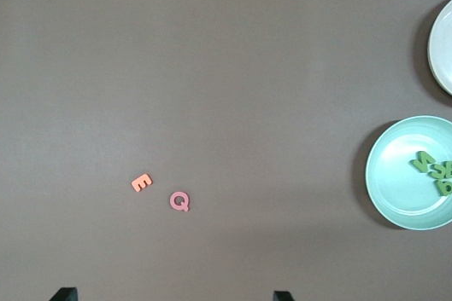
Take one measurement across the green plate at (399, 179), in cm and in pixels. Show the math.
Physical span ≈ 19.7 cm
Opposite edges: (416, 116), (416, 229)
Span in pixels = 229 - 116 = 113 px
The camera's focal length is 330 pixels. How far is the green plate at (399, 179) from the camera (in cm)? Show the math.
Depth = focal length · physical span / span in pixels = 330 · 19.7 / 113 = 57.5 cm
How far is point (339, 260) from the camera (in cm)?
59.8
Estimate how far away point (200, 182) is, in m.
0.590
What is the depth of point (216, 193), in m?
0.591
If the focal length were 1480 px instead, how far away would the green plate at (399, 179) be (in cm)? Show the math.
Depth = focal length · physical span / span in pixels = 1480 · 19.7 / 113 = 258.0 cm
